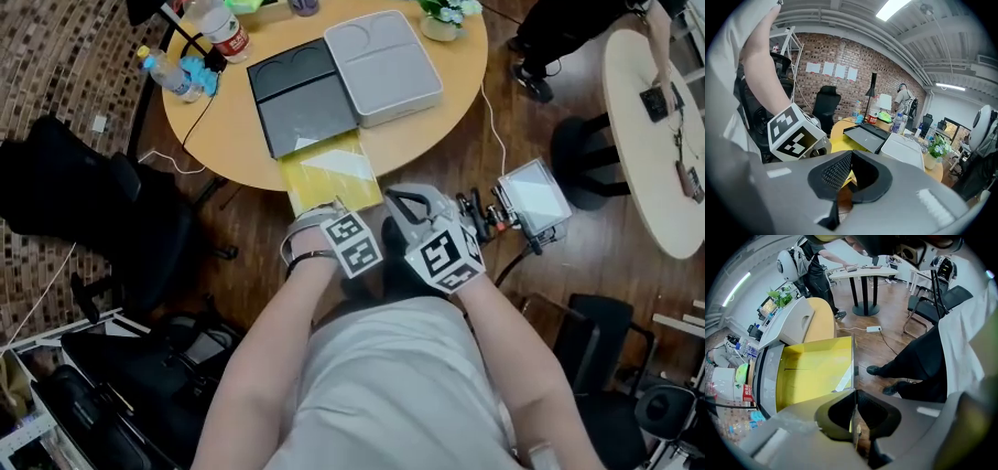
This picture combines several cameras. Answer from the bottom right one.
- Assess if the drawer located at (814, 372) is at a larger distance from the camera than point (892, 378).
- no
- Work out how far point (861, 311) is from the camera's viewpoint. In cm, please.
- 121.5 cm
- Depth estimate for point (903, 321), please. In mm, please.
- 1026 mm
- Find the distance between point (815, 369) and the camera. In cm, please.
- 14.8 cm
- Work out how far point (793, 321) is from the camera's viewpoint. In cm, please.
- 15.4 cm
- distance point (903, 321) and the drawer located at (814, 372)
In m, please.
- 1.474 m
